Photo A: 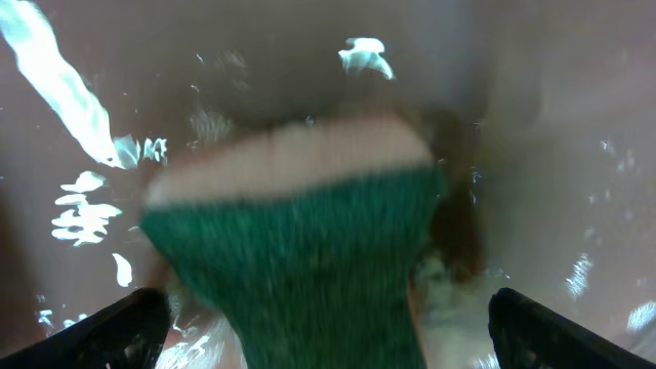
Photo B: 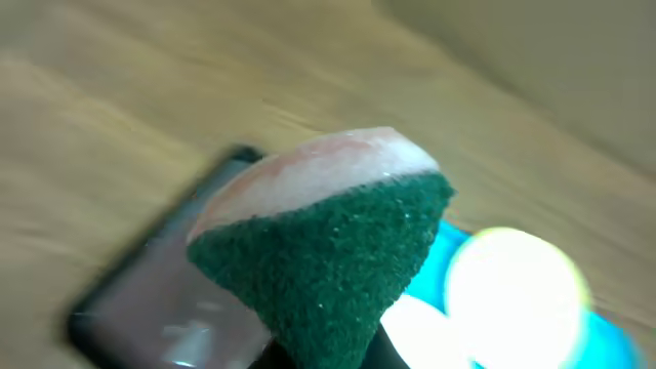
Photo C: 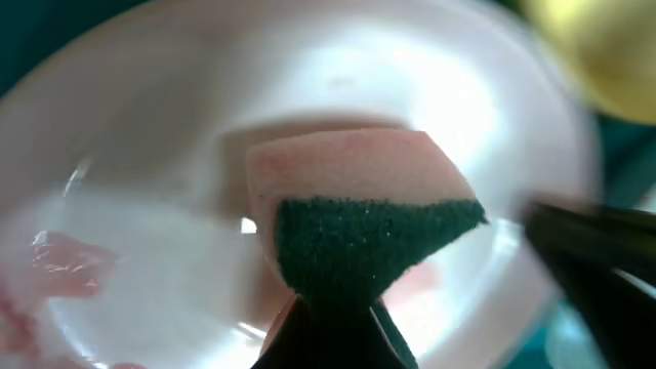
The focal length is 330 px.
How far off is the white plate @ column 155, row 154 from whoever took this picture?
approx. 8.7 centimeters

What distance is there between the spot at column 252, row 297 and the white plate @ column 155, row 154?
approx. 5.8 centimeters

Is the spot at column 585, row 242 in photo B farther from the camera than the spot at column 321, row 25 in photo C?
yes

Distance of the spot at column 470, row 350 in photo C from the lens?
approx. 14.7 centimeters

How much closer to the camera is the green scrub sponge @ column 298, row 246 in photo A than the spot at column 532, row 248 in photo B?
37.2 centimeters

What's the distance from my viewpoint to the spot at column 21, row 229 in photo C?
approx. 8.4 centimeters

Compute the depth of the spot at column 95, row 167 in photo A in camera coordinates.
approx. 7.6 centimeters

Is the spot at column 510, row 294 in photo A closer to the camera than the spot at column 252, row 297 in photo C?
yes

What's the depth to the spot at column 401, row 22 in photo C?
approx. 8.2 centimeters

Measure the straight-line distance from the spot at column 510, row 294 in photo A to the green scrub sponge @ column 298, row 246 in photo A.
approx. 5.8 centimeters

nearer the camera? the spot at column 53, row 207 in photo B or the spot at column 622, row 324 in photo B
the spot at column 53, row 207 in photo B

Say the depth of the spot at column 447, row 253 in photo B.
approx. 45.4 centimeters

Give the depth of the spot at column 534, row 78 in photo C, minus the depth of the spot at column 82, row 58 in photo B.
-32.1 centimeters

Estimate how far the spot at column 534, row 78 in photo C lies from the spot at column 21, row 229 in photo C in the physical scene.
approx. 14.9 centimeters

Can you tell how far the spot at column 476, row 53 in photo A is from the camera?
approx. 7.3 centimeters

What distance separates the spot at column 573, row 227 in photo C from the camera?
approx. 11.3 centimeters

